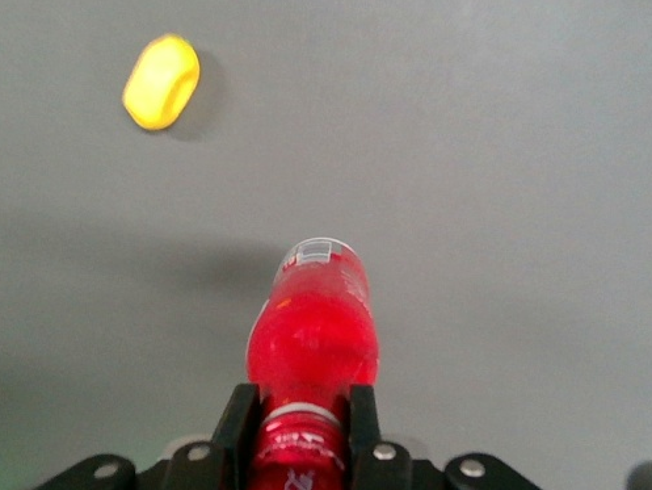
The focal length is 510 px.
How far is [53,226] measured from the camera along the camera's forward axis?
49.8cm

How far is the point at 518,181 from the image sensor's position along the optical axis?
19.18 inches

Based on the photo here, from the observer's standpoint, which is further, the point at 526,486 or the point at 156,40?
the point at 156,40

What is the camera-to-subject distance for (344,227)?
49.8 cm

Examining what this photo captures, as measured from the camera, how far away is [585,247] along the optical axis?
19.83 inches

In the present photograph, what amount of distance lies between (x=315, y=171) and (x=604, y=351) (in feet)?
1.178

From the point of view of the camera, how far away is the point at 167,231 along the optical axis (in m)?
0.499

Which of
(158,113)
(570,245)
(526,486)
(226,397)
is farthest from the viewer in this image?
(226,397)

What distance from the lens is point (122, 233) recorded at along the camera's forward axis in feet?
1.639

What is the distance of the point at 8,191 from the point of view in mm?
490

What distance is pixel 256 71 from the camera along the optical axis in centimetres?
46.2

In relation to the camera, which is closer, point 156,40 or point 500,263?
point 156,40

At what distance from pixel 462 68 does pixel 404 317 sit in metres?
0.248

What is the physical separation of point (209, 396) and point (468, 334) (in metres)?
0.283

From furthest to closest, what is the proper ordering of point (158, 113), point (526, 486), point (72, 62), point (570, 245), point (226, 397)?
point (226, 397), point (570, 245), point (72, 62), point (158, 113), point (526, 486)

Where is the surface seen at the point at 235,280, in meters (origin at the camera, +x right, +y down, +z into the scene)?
(-0.091, 0.036, 0.512)

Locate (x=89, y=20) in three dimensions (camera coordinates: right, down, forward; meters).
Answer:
(-0.213, -0.203, 0.451)

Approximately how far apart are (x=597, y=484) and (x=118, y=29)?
2.279 ft

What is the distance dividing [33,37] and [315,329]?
0.447 meters

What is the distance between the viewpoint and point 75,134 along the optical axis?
1.562 ft

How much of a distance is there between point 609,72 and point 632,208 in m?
0.134

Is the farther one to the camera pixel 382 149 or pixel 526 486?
pixel 382 149

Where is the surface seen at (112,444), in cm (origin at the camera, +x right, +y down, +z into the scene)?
(-23.7, 22.1, 55.9)
